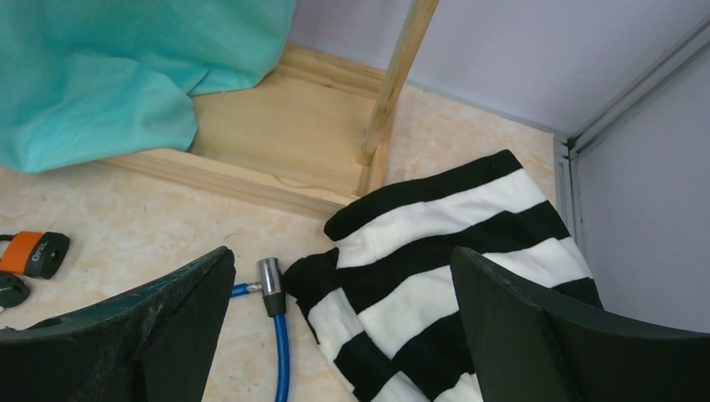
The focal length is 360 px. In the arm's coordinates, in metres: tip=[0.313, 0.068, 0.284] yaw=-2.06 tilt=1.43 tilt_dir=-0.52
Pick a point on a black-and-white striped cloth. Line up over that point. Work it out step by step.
Black-and-white striped cloth: pixel (371, 289)
Where the gripper would land: (301, 358)
Error right in the picture ≈ 0.071 m
Error up in the picture ≈ 0.071 m
Picture right, in the arm's axes = (cos(yaw), sin(yaw)) = (cos(-2.06), sin(-2.06)) = (-0.470, -0.883)
Picture up, in the arm's axes = (-sin(yaw), cos(yaw)) = (0.883, -0.470)
Move = error right × picture right + error up × picture up = 0.071 × (-0.470, -0.883) + 0.071 × (0.883, -0.470) = (0.029, -0.096) m
Goal = tip + move = (0.313, 0.068) + (0.029, -0.096) = (0.342, -0.028) m
Distance to move = √(0.029² + (-0.096)²) = 0.100 m
Already lined up (within 0.02 m)? 0.100 ≥ 0.02, so no
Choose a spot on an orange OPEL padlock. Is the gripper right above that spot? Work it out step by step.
Orange OPEL padlock: pixel (33, 257)
Where the gripper would land: (301, 358)
Error right in the picture ≈ -0.267 m
Error up in the picture ≈ 0.080 m
Picture right, in the arm's axes = (cos(yaw), sin(yaw)) = (cos(-2.06), sin(-2.06)) = (-0.470, -0.883)
Picture up, in the arm's axes = (-sin(yaw), cos(yaw)) = (0.883, -0.470)
Move = error right × picture right + error up × picture up = -0.267 × (-0.470, -0.883) + 0.080 × (0.883, -0.470) = (0.196, 0.198) m
Goal = tip + move = (0.313, 0.068) + (0.196, 0.198) = (0.509, 0.266) m
Distance to move = √(0.196² + 0.198²) = 0.279 m
Lined up (within 0.02 m)? 0.279 ≥ 0.02, so no
